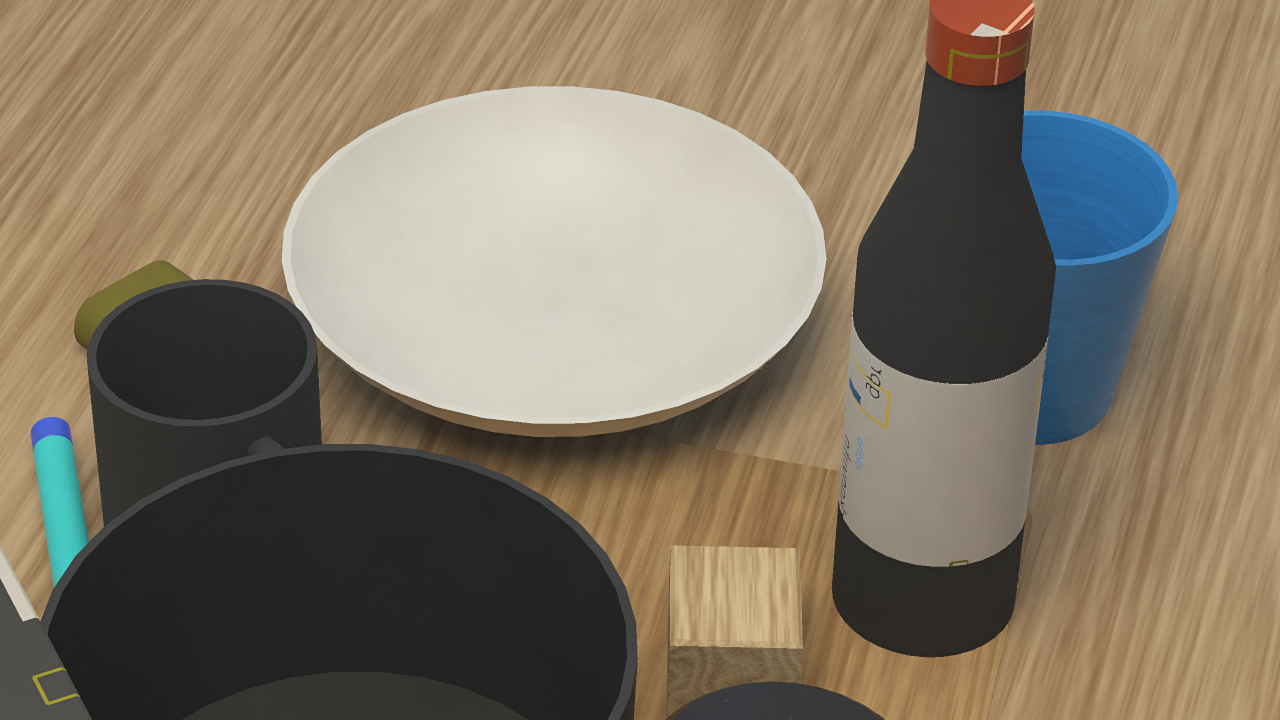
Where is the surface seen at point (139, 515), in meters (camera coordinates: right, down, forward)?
(-0.147, 0.046, 1.049)

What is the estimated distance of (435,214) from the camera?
1.294 meters

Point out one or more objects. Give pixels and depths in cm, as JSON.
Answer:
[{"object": "bottle", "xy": [947, 355], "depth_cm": 106.2}, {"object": "block", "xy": [732, 619], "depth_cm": 110.3}]

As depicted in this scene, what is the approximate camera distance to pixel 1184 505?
1203 millimetres

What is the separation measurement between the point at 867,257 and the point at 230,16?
425 millimetres

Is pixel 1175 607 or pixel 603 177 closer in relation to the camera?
pixel 1175 607

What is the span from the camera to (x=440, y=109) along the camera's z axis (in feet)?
4.266

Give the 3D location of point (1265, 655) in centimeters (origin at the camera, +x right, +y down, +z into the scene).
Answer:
(20.1, 9.5, 114.9)

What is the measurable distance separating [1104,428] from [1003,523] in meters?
0.128

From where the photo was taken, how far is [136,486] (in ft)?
3.703

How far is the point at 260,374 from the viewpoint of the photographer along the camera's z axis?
1.178 m

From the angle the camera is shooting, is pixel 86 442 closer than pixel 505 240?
Yes

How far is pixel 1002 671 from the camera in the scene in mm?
1140

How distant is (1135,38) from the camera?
1413mm

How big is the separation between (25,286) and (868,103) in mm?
331

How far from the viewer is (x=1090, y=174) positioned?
1227 millimetres

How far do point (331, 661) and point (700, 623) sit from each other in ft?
0.390

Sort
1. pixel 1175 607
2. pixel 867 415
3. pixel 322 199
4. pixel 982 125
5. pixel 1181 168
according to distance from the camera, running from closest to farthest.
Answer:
1. pixel 982 125
2. pixel 867 415
3. pixel 1175 607
4. pixel 322 199
5. pixel 1181 168
